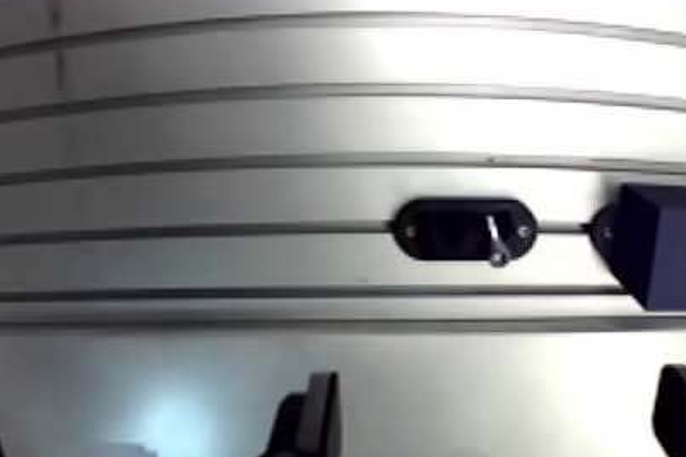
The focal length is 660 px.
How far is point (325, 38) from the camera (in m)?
0.420
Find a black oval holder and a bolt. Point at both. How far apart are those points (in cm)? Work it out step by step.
Black oval holder: at (433, 231), depth ≈ 45.7 cm
Bolt: at (498, 257), depth ≈ 43.5 cm
Difference across the image ≈ 4.6 cm
Depth difference = 45.7 − 43.5 = 2.2 cm
Distance = √(difference across the image² + depth difference²) = √(4.6² + 2.2²) = 5.1 cm
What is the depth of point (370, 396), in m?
0.519
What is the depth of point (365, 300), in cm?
49.7
